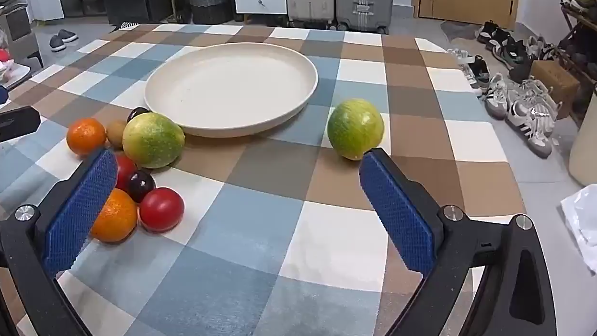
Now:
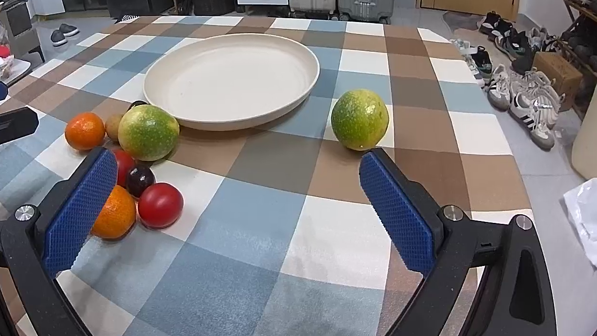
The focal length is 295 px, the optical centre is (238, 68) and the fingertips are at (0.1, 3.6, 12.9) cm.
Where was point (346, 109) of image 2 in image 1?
[340, 120]
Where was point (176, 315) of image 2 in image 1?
[174, 316]
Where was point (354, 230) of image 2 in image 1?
[350, 235]
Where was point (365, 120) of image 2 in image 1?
[358, 131]
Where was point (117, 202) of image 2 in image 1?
[118, 205]
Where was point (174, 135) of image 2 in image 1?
[180, 144]
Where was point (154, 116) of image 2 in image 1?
[160, 124]
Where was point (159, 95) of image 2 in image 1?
[159, 102]
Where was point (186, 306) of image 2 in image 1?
[184, 308]
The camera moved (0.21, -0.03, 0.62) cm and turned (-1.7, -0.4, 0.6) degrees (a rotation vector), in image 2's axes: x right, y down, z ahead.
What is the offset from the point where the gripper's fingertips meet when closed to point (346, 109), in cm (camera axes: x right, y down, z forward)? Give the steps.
Match in image 1: (340, 120)
Lens distortion: small
Corrected for the turn = (340, 120) rotated by (1.7, 0.4, -0.6) degrees = (342, 110)
Parallax in x = 342 − 346 = -4 px, too small to triangulate
Depth ≈ 24.0 cm
Right of the camera ≈ 9.3 cm
Down from the camera ≈ 3.4 cm
Offset = (right, down, depth) − fingertips = (9.3, 3.4, 24.0) − (0.1, 3.6, 12.9) = (9.2, -0.2, 11.1) cm
Between the fingers? no
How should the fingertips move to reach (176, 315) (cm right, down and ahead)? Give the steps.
Match in image 1: (174, 316)
Lens distortion: too large to triangulate
Depth ≈ 13.4 cm
Right of the camera ≈ -4.0 cm
Down from the camera ≈ 15.5 cm
Offset = (right, down, depth) − fingertips = (-4.0, 15.5, 13.4) − (0.1, 3.6, 12.9) = (-4.1, 11.9, 0.5) cm
Between the fingers? no
